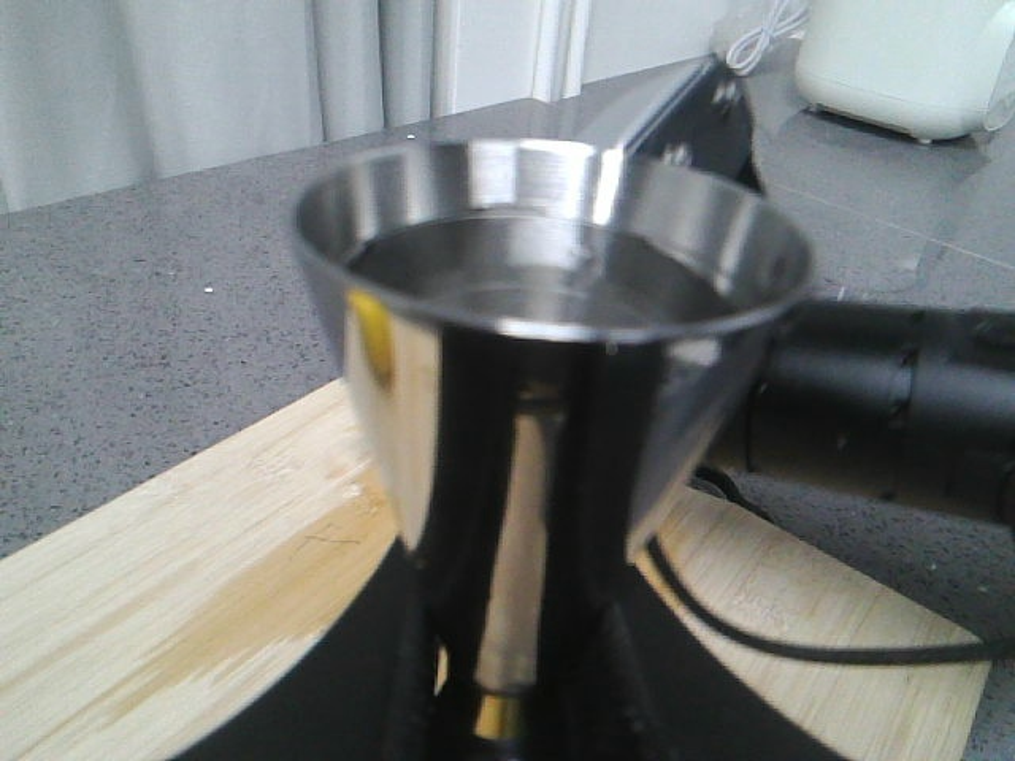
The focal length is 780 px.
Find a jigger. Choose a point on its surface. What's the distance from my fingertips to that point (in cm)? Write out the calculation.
Where the fingertips would meet: at (505, 570), depth ≈ 11.6 cm
Jigger: at (551, 313), depth ≈ 10.0 cm
Forward = object depth − fingertip depth = 10.0 − 11.6 = -1.6 cm
Right of the fingertips ≈ 0.6 cm
Down from the fingertips ≈ -3.8 cm
Straight-line distance = √(forward² + right² + down²) = √((-1.6)² + 0.6² + (-3.8)²) = 4.2 cm
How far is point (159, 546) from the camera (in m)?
0.283
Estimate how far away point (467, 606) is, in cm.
7.8
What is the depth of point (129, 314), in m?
0.434
